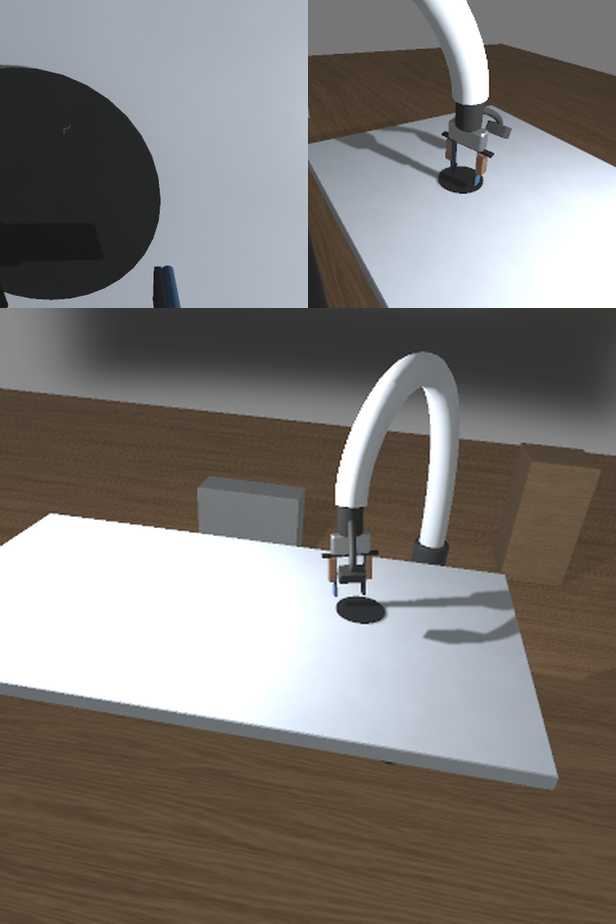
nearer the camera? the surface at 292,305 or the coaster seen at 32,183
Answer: coaster seen at 32,183
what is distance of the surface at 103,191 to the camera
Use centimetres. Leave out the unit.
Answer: 11.0
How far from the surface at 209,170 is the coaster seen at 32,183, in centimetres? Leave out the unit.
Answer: 6.8
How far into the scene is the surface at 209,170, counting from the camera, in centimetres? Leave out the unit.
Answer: 11.3
